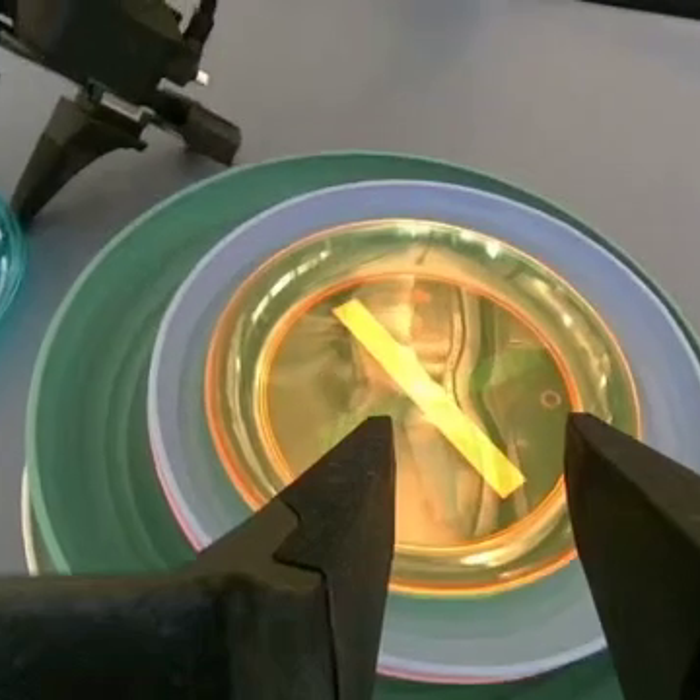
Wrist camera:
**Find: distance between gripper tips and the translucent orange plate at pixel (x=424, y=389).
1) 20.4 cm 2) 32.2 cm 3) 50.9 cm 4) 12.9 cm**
4

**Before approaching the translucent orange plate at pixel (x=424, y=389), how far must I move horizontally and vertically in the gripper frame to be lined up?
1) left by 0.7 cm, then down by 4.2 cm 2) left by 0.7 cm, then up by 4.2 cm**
1

